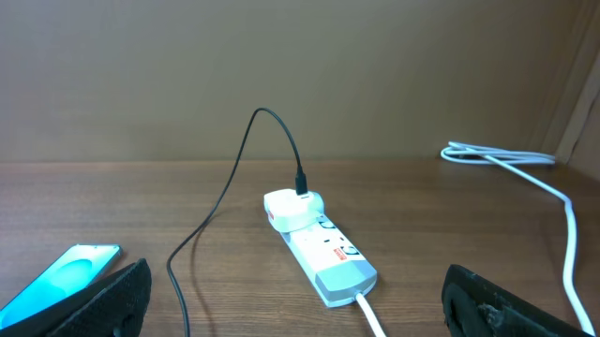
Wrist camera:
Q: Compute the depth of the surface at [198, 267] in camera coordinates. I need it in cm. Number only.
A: 36.0
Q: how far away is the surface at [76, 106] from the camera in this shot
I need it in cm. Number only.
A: 59.9
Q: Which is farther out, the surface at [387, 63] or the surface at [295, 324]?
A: surface at [387, 63]
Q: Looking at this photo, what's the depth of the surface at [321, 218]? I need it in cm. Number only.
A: 40.5
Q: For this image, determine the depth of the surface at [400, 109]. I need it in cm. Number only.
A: 60.7
